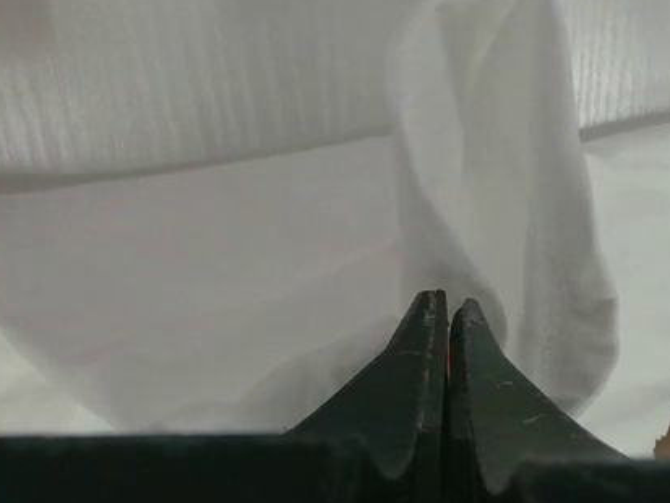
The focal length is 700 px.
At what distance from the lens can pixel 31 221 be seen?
0.223 meters

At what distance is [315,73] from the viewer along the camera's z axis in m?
0.210

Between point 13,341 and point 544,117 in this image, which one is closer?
point 544,117

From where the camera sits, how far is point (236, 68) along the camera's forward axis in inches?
8.22

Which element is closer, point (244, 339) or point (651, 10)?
point (651, 10)

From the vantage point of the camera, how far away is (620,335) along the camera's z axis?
0.804 feet

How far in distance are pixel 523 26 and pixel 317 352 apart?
0.411 feet

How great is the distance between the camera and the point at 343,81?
0.692ft

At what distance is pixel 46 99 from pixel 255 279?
0.079 m

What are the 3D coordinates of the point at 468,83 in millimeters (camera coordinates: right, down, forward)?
(42, -52, 213)

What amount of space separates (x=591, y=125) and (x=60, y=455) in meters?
0.212

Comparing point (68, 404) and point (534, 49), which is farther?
point (68, 404)

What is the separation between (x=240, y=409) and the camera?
0.807 feet

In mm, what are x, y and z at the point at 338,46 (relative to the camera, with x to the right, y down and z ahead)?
(2, -61, 207)

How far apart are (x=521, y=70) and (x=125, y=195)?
126mm

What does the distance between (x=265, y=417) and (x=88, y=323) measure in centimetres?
6.4

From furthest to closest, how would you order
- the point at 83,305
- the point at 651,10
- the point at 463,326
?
the point at 83,305 → the point at 651,10 → the point at 463,326

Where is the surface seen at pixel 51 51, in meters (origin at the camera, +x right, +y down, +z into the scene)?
(-0.077, -0.056, 0.206)

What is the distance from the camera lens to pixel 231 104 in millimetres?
212

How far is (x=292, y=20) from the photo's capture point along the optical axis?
204 millimetres

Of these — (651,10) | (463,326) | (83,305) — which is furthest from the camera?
(83,305)

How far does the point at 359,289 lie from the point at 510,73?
8.5 centimetres

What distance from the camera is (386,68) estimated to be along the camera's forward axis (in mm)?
210
